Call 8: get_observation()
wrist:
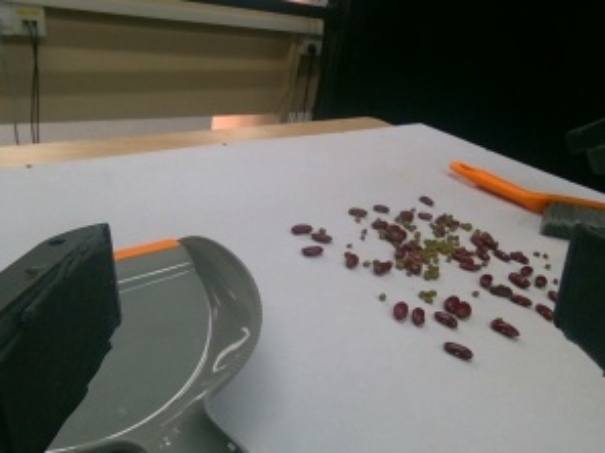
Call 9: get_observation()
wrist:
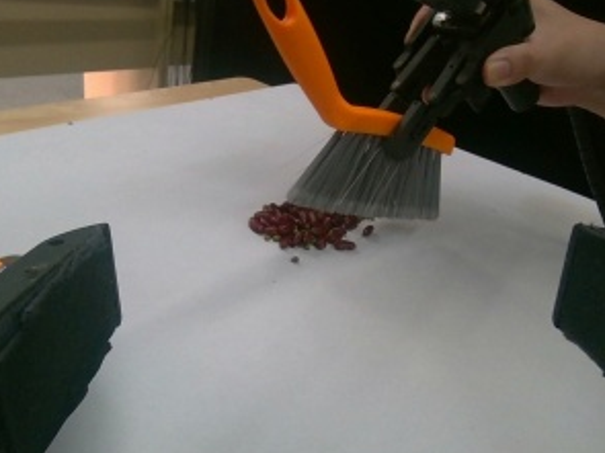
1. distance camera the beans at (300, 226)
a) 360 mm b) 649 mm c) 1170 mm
a)
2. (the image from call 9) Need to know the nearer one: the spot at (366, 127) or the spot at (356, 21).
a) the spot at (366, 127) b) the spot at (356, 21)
a)
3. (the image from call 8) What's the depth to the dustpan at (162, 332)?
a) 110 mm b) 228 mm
b)
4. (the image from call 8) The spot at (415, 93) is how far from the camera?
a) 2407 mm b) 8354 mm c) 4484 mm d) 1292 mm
d)
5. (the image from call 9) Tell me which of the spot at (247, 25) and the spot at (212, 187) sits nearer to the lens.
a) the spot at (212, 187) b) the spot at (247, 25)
a)
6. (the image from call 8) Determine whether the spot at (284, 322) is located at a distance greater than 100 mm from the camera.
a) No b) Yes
b)
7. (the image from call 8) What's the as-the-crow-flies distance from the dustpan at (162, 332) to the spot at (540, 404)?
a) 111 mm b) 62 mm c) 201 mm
c)
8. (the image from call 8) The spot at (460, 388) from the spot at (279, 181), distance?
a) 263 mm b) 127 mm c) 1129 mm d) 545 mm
a)
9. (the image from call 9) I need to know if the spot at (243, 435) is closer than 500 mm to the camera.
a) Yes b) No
a)
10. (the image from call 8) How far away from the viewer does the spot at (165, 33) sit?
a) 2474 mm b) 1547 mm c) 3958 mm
b)
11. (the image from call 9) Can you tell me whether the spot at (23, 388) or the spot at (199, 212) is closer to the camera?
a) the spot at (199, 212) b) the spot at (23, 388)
b)
